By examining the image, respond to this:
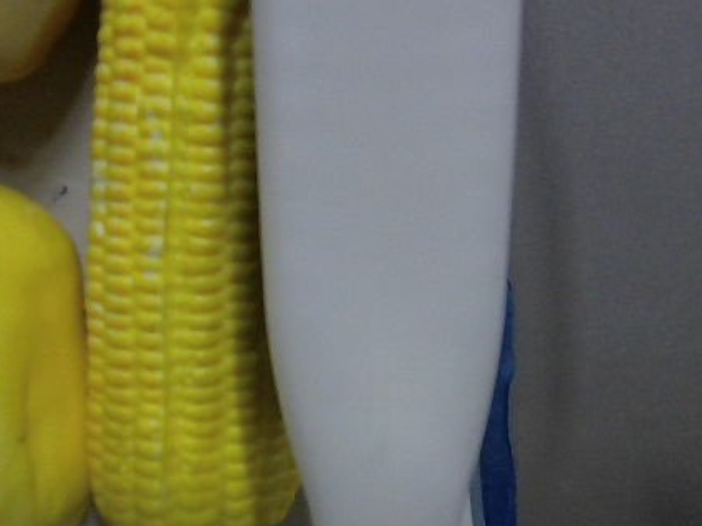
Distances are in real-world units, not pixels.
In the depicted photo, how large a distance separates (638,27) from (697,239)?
56mm

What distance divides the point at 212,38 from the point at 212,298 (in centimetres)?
5.2

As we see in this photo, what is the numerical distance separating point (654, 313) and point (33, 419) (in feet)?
0.51

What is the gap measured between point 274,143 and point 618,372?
13.7 centimetres

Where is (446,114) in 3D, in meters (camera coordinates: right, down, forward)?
(0.013, -0.020, 0.106)

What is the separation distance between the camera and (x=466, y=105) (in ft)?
0.35

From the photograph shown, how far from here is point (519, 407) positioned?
0.21 meters

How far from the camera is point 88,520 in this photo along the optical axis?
0.645 feet

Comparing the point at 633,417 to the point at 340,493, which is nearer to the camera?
the point at 340,493

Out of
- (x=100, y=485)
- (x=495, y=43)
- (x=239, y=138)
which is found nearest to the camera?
(x=495, y=43)

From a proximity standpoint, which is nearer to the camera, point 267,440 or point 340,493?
point 340,493

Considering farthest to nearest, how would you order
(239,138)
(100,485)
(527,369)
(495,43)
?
(527,369) → (100,485) → (239,138) → (495,43)

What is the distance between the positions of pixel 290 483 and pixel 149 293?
54 millimetres

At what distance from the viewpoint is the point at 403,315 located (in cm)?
11.1

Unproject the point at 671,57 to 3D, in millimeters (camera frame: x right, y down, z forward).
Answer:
(78, -51, 192)

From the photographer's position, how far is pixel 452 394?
0.11m

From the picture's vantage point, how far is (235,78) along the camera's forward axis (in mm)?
147

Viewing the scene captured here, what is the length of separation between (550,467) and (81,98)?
0.16 m

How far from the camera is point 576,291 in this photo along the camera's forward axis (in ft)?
0.67

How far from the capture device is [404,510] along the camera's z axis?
0.382 ft

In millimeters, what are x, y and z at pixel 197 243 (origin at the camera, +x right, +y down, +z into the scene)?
(-31, -4, 153)

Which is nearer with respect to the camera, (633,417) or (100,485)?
(100,485)

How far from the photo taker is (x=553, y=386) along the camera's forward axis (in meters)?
0.21
